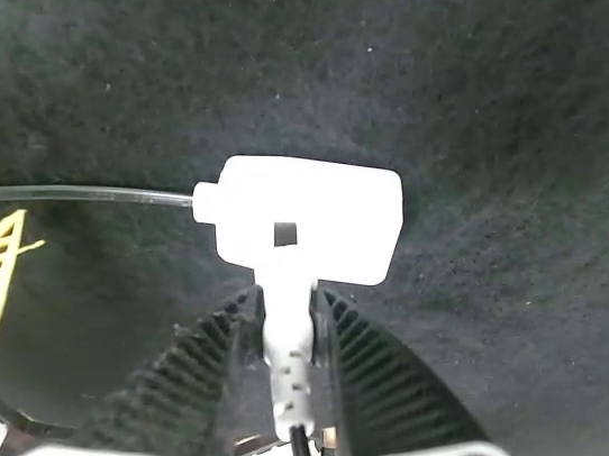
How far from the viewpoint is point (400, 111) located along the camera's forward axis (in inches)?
4.93

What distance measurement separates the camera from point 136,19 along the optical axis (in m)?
0.113

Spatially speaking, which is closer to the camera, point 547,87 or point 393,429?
point 393,429

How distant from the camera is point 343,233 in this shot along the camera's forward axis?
13.3 cm

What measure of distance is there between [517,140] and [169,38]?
8.8cm

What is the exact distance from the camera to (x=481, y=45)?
11.3cm

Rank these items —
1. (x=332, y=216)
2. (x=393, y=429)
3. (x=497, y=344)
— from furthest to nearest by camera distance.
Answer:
(x=497, y=344)
(x=332, y=216)
(x=393, y=429)

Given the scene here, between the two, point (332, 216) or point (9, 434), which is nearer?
point (332, 216)

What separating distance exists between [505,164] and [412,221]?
30mm

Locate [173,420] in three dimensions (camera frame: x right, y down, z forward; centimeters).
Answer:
(-2.2, 3.3, 8.7)

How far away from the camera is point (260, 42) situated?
0.115 meters

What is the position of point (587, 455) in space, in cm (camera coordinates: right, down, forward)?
(14.3, 11.5, 25.4)

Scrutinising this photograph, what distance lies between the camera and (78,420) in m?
0.252

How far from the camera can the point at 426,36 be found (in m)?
0.112

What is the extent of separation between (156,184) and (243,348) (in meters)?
0.058

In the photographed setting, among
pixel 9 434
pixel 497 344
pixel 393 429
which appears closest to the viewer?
pixel 393 429

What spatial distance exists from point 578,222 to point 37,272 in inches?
6.80

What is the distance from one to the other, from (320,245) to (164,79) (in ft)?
0.185

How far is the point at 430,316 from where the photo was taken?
7.12 inches

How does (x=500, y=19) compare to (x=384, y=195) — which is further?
(x=384, y=195)

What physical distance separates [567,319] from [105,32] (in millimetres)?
169

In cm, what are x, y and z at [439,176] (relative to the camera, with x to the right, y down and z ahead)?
(3.7, -1.4, 13.8)

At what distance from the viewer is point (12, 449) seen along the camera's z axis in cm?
27.4
